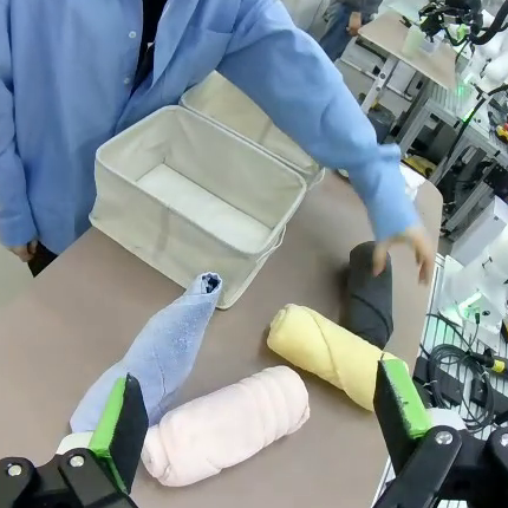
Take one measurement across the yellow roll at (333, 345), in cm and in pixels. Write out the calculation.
True span: about 7.8 cm
Edges: (316, 375), (343, 329)
Span in the image = sqrt((343 - 316)^2 + (375 - 329)^2) = 53 px
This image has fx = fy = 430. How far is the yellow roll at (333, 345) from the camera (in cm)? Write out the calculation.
Depth = focal length * true span / span in the image = 430 * 7.8 / 53 = 63.3 cm
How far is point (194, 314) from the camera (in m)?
0.431
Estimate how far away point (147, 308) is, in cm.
61.8
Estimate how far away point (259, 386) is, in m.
0.518
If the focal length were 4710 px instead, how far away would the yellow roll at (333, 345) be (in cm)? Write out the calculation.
Depth = focal length * true span / span in the image = 4710 * 7.8 / 53 = 693.2 cm
